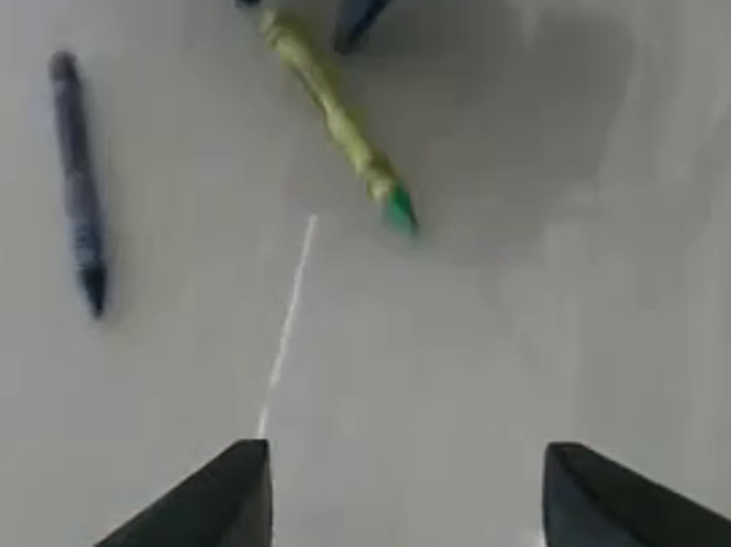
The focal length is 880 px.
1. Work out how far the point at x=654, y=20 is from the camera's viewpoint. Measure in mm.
The depth of the point at x=654, y=20 is 283 mm.
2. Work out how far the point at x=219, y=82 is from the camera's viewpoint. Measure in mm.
The depth of the point at x=219, y=82 is 277 mm.
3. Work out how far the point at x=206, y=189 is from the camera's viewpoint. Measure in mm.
The depth of the point at x=206, y=189 is 260 mm.
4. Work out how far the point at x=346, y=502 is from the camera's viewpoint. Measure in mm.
The depth of the point at x=346, y=502 is 219 mm.
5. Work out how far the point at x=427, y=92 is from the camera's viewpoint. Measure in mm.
The depth of the point at x=427, y=92 is 273 mm.
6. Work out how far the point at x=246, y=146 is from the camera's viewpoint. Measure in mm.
The depth of the point at x=246, y=146 is 266 mm.
